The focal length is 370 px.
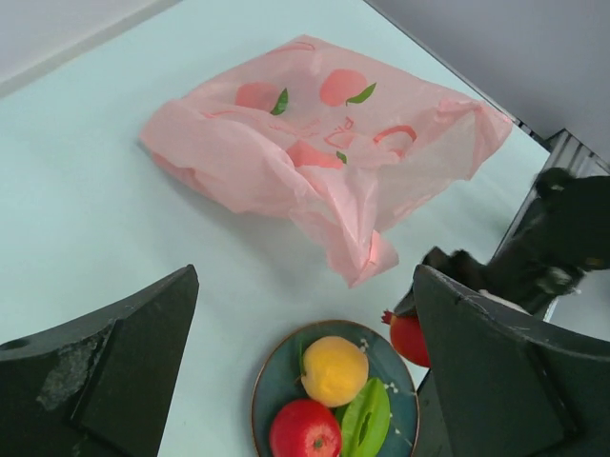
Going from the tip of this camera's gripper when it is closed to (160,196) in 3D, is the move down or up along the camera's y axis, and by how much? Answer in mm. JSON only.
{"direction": "up", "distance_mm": 66}

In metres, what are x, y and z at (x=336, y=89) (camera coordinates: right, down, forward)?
(0.042, -0.209, 0.544)

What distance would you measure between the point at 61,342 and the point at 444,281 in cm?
10.7

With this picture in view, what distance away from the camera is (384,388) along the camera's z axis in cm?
46.0

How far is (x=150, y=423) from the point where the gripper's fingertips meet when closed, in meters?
0.07

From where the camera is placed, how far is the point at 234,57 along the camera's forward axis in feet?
2.10

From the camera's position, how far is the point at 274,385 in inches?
17.60

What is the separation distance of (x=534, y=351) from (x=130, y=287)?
0.48 meters

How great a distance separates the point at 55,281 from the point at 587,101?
94.8 centimetres

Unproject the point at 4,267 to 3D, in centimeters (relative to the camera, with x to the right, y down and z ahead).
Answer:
(-36.4, 4.3, 44.1)

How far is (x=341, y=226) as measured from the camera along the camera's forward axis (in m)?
0.33

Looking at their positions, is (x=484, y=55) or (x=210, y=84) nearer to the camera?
(x=210, y=84)

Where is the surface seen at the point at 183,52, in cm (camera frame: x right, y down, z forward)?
(-20.8, -29.8, 61.6)

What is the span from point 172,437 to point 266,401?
0.11m

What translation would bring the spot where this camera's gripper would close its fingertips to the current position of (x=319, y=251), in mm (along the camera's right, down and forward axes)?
(19, 12, 398)

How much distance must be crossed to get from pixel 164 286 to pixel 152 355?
0.071ft

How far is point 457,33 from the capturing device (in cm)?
77.4

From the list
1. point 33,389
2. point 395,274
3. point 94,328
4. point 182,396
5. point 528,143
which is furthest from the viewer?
point 528,143

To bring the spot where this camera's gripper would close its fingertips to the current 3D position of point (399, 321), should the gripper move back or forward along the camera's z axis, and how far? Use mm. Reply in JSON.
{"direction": "forward", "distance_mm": 240}

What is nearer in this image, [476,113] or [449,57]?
[476,113]

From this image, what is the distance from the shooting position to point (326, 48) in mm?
572

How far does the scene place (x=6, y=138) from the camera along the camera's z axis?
495 mm

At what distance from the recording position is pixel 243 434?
0.44m

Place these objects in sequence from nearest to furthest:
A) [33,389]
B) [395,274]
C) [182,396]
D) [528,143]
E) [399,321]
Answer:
1. [33,389]
2. [399,321]
3. [182,396]
4. [395,274]
5. [528,143]

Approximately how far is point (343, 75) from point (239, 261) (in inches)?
12.22

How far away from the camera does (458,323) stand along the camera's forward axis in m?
0.10

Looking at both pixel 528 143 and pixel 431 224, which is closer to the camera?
pixel 431 224
